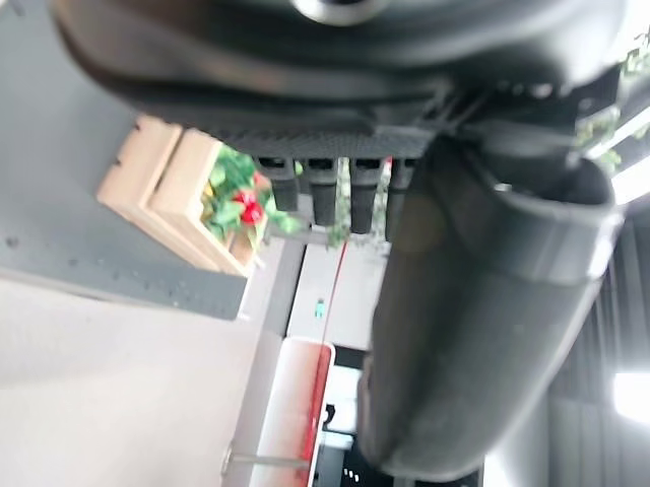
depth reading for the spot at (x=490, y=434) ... 0.075m
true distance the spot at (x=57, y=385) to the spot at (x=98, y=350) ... 0.157m
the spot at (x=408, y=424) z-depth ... 0.077m
